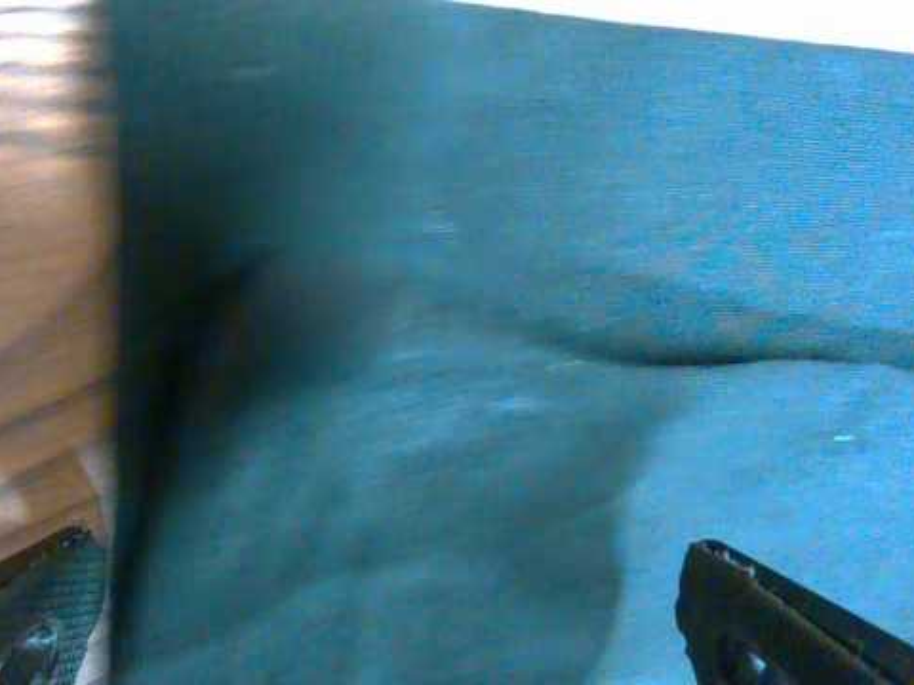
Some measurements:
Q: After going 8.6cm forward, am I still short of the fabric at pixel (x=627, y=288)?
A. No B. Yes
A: A.
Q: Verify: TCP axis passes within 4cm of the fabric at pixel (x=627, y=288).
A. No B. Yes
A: A.
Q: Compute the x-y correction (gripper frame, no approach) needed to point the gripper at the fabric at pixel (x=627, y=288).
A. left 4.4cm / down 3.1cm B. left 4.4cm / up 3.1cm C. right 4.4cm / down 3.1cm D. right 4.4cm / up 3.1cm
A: D.
